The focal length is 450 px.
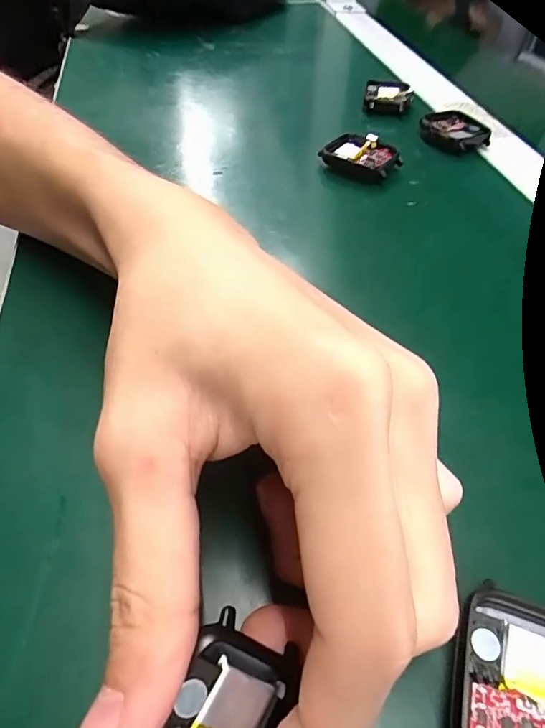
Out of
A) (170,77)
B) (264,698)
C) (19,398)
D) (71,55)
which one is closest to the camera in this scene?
(264,698)

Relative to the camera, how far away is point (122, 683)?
3.51 inches

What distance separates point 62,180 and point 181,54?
365 mm

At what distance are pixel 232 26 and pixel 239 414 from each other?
557 millimetres

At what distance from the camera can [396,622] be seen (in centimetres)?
8.1

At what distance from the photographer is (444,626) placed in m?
0.099

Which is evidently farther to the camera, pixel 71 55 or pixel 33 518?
pixel 71 55

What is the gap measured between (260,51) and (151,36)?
12.7 centimetres

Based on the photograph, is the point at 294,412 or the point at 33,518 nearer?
the point at 294,412

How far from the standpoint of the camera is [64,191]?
17.2 centimetres

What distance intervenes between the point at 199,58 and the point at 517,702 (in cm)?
52.6

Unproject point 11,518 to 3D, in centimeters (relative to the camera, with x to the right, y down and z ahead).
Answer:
(-8.6, 5.1, 14.9)

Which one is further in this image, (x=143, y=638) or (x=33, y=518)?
(x=33, y=518)

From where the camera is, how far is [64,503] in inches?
5.92

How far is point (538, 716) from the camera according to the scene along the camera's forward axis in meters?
0.111

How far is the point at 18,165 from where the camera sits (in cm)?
19.4

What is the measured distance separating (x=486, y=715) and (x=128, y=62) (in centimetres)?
54.0

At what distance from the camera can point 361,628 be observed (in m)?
0.081

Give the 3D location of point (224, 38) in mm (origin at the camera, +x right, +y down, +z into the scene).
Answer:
(-52, -348, 483)

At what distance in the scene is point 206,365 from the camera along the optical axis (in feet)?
0.345

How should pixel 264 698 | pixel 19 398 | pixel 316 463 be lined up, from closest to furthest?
pixel 316 463 → pixel 264 698 → pixel 19 398

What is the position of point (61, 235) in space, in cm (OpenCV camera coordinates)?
(-8.9, -5.4, 19.1)

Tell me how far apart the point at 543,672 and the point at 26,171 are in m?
0.248
